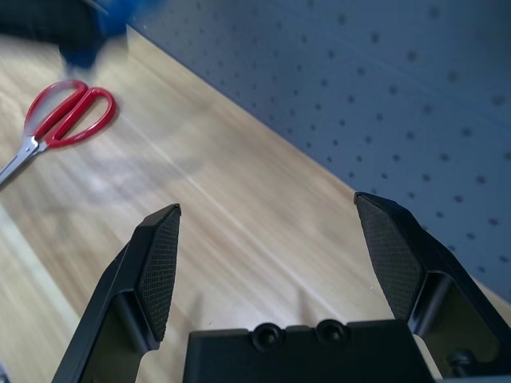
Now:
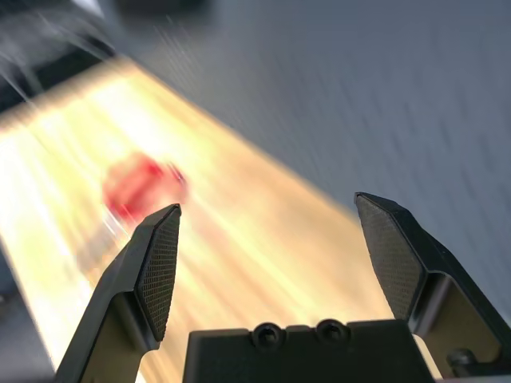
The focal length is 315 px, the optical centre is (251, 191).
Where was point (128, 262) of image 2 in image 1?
on the gripper
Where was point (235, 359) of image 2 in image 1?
on the gripper
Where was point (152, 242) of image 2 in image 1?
on the gripper
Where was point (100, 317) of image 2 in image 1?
on the gripper
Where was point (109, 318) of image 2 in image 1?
on the gripper
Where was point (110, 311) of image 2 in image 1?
on the gripper
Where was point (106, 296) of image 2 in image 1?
on the gripper
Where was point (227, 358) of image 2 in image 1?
on the gripper
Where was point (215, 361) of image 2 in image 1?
on the gripper
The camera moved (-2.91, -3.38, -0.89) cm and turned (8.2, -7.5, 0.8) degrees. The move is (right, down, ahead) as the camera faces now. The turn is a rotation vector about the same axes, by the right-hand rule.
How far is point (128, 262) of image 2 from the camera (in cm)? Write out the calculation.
In image 1: it moves with the camera, so can't triangulate
Depth by eye ~ 8.9 cm
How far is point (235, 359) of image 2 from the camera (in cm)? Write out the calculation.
In image 1: it moves with the camera, so can't triangulate
Depth by eye ~ 6.0 cm
